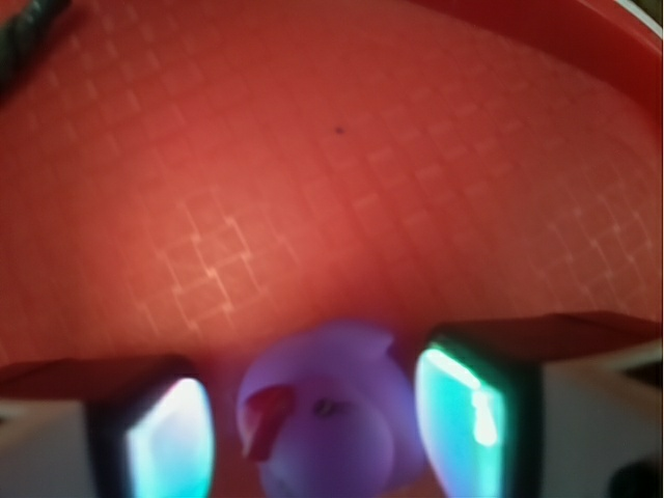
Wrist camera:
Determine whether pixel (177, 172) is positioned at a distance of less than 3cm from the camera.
No.
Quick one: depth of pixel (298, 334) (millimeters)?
69mm.
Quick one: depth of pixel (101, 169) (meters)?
0.078m.
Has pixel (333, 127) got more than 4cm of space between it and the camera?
Yes.
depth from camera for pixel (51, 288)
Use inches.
2.9in.
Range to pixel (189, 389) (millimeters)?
62mm.
